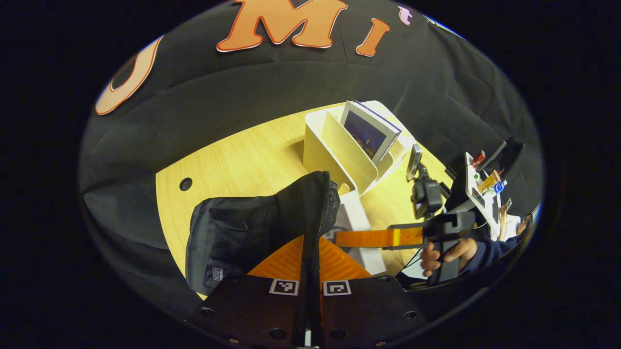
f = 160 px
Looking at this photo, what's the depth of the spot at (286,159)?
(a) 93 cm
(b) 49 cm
b
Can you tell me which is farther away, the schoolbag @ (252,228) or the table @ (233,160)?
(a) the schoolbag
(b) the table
b
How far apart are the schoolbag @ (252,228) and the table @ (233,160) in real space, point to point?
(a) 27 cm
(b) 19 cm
a
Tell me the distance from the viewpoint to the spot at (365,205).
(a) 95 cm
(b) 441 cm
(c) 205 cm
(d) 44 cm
d
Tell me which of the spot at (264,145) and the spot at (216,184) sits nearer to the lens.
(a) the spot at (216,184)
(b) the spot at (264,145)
a
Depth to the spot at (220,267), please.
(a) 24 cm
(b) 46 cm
a
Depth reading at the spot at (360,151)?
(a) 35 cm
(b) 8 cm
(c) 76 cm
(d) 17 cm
a
